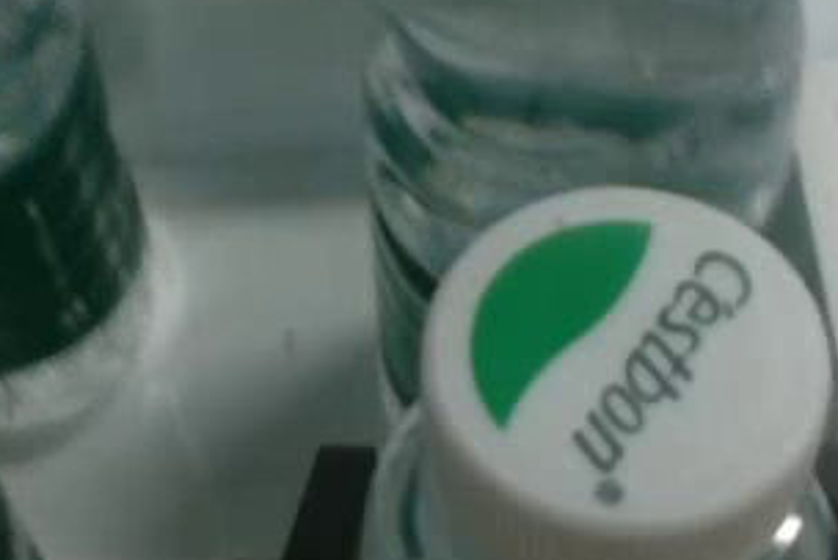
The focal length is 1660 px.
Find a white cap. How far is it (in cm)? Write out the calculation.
Location: (624, 357)
Opposite edges: (423, 365), (815, 456)
Size in pixels = sqrt((815 - 423)^2 + (456 - 365)^2) = 402 px
Physical size: about 3.1 cm
Distance = focal length * physical size / size in pixels = 1660 * 3.1 / 402 = 12.8 cm
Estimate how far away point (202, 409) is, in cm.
33.7
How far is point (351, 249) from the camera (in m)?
0.353
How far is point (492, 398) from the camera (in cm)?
13.5
